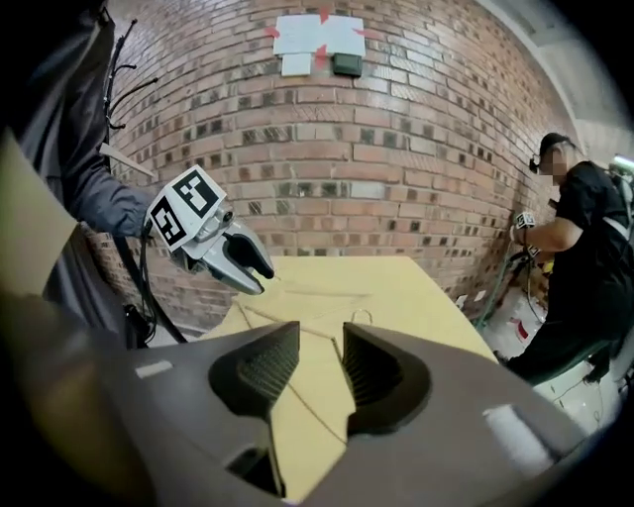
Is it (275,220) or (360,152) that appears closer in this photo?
(360,152)

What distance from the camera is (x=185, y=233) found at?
5.31 inches

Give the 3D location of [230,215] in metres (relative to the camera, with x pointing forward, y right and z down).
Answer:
(0.196, -0.127, -0.048)

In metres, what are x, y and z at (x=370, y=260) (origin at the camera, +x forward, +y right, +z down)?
(0.542, 0.197, 0.045)

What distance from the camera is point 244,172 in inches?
16.99

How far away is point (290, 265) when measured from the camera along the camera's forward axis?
50.9 cm

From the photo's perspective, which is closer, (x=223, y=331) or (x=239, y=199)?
(x=223, y=331)

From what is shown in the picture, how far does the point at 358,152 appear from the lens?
0.410 m

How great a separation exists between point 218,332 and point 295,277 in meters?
0.252

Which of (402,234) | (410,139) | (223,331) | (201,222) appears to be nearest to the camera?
(201,222)

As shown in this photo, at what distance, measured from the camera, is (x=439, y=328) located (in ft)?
0.860

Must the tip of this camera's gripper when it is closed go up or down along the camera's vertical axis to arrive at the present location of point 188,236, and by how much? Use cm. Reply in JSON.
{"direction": "up", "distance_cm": 6.7}

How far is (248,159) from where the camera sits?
1.358 feet

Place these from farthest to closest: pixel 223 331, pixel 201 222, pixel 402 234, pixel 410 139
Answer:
pixel 402 234
pixel 410 139
pixel 223 331
pixel 201 222

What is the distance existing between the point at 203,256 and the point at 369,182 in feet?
1.578

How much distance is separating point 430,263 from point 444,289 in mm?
252

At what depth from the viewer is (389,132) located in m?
0.378

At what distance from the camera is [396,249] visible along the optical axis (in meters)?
0.561

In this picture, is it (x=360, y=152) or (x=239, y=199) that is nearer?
(x=360, y=152)

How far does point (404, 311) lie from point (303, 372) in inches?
10.43

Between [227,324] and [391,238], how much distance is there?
58.4 cm

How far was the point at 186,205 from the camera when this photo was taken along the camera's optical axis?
138 millimetres

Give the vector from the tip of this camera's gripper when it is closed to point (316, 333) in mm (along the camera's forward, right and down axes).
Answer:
(172, 4, 116)

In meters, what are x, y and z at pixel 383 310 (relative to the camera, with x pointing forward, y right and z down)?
(0.328, 0.157, 0.148)

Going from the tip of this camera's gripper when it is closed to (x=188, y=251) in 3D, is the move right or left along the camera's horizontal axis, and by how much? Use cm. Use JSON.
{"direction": "left", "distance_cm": 15.0}

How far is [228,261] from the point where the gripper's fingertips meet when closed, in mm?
138

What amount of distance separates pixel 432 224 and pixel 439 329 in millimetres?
420
